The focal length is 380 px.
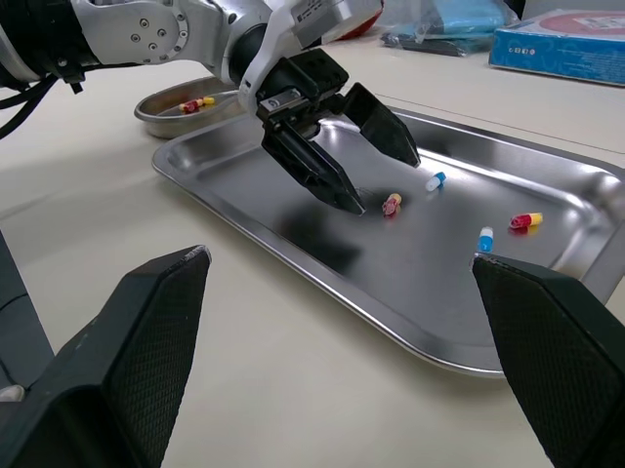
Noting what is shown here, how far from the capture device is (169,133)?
385mm

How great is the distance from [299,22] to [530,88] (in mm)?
364

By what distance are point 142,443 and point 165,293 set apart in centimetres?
2.5

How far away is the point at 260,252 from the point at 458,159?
0.611ft

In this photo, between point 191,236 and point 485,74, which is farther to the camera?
point 485,74

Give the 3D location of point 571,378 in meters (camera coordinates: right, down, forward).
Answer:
(0.045, 0.024, 0.065)

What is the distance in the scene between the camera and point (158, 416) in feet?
0.227

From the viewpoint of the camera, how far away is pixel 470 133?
30.3 centimetres

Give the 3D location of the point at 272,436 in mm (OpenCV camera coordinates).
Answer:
(-15, 76, 143)

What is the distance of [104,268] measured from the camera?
0.752ft

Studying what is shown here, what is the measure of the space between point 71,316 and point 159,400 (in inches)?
6.47

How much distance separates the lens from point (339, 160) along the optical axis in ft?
1.063

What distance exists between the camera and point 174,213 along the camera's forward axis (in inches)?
10.80

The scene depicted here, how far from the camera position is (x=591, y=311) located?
66 millimetres

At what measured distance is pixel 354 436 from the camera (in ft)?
0.463

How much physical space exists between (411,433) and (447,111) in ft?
1.151

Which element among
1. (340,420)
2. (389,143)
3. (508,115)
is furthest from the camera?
(508,115)

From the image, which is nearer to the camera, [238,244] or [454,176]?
[238,244]

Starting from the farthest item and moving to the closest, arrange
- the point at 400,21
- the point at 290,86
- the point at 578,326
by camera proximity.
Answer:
the point at 400,21 → the point at 290,86 → the point at 578,326

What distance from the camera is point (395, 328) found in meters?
0.157

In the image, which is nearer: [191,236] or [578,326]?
[578,326]

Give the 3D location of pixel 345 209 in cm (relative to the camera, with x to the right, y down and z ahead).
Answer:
(2.0, -1.7, 23.7)

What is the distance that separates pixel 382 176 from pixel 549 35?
0.356 meters
